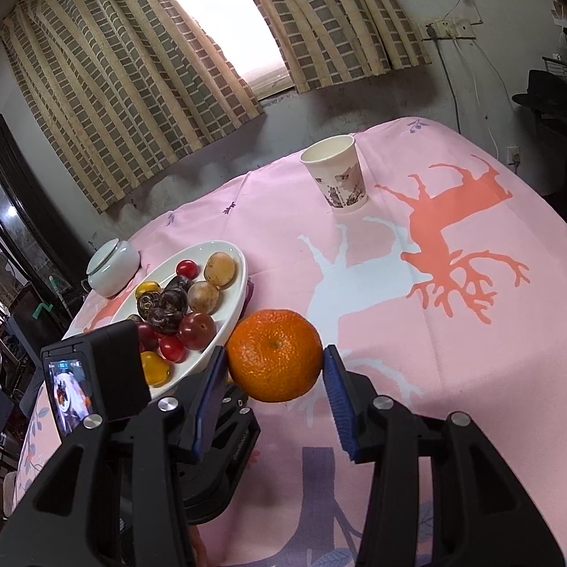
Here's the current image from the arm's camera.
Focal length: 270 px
If you measured both the white jar and the paper cup, which would turn out narrower?
the paper cup
Which is it in the photo: is the white jar to the left or to the right of the big orange @ (274, 349)?
left
Relative to the big orange @ (274, 349), is the white jar closer to or farther from the camera?
farther
